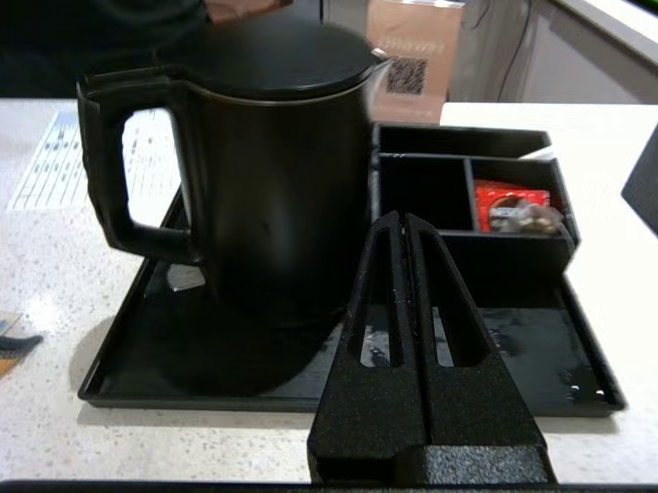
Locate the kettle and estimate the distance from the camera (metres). <266, 198>, 0.278m
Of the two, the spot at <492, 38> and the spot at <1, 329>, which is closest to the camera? the spot at <1, 329>
